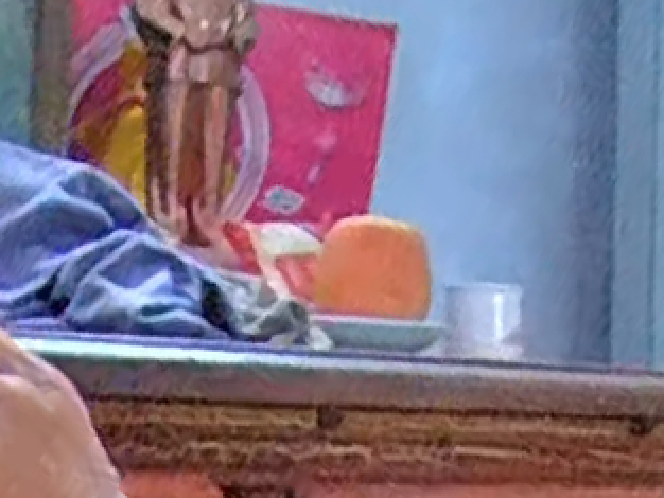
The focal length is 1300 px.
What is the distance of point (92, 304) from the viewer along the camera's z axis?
0.495 meters

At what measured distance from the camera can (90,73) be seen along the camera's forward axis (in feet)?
3.486

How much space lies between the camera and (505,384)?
1.654ft

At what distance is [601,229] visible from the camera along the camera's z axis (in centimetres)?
129.7

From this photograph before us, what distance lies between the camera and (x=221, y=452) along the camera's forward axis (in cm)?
45.2

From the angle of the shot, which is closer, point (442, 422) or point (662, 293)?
point (442, 422)

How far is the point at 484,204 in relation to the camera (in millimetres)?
1434

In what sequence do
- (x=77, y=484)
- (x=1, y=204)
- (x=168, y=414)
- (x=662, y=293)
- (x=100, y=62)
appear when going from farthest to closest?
(x=662, y=293) > (x=100, y=62) > (x=1, y=204) > (x=168, y=414) > (x=77, y=484)

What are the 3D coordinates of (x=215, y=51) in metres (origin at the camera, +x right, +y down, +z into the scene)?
(-0.082, -0.139, 0.910)

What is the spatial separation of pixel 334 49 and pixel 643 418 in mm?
614

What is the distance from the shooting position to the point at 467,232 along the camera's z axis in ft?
4.902

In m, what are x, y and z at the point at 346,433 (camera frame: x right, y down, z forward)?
(0.005, 0.067, 0.475)

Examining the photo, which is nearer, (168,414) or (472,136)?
(168,414)

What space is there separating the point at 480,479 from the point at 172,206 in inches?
18.12

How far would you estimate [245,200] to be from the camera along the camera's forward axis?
1135 millimetres

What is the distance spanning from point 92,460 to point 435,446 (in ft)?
0.544

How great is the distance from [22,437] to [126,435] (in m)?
0.088

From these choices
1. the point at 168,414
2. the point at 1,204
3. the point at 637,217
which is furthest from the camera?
the point at 637,217

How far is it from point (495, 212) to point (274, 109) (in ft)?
1.321

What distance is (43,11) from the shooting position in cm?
100.2

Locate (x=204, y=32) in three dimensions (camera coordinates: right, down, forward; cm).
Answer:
(-9.0, -15.3, 91.3)

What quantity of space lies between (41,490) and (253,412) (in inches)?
4.83

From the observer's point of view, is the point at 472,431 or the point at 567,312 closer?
the point at 472,431
